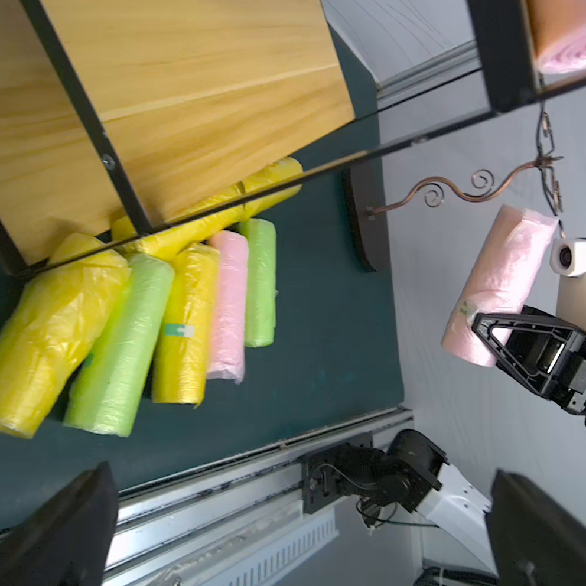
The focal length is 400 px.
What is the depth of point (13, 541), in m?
0.068
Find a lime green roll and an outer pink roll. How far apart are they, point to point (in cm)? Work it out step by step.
Lime green roll: at (107, 389), depth ≈ 30.4 cm
Outer pink roll: at (520, 236), depth ≈ 35.0 cm
Offset in the image plane ≈ 36.0 cm
Depth offset = 35.0 - 30.4 = 4.6 cm
Distance = sqrt(offset in the image plane^2 + depth offset^2) = sqrt(36.0^2 + 4.6^2) = 36.3 cm
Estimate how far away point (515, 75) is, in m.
0.105
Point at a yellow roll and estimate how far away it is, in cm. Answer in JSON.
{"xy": [9, 391], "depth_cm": 25.0}
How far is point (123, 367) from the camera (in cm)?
31.5
